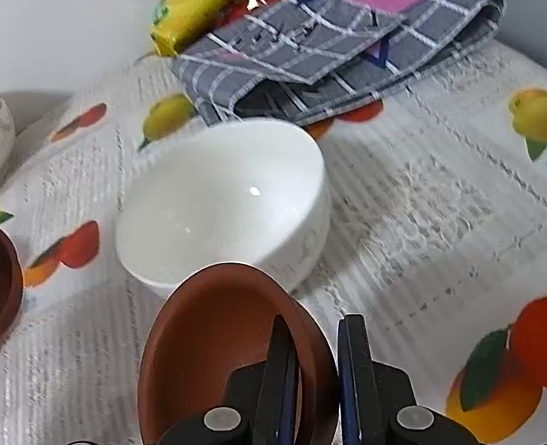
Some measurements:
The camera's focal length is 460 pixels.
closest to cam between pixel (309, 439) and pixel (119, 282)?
pixel (309, 439)
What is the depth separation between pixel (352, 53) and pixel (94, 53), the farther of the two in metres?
0.269
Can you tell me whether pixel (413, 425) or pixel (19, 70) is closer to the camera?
pixel (413, 425)
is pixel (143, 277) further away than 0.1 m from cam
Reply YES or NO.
YES
